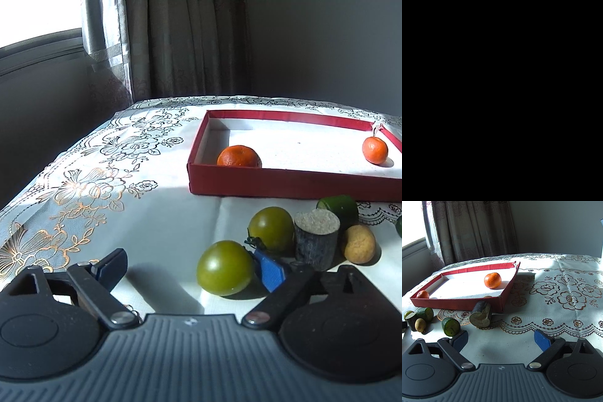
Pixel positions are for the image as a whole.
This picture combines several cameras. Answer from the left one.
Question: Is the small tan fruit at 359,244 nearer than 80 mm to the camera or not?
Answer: nope

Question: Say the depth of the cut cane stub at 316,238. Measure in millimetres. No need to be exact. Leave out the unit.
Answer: 135

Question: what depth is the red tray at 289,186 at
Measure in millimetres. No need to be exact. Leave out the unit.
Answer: 201

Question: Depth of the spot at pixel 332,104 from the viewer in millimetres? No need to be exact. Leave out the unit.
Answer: 521

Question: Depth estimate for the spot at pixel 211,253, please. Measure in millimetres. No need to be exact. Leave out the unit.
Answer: 132

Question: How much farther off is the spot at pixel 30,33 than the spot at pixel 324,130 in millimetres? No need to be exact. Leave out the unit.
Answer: 85

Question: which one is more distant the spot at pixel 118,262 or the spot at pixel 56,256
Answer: spot at pixel 56,256

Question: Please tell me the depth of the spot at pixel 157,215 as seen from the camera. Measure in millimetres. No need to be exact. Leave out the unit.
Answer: 204

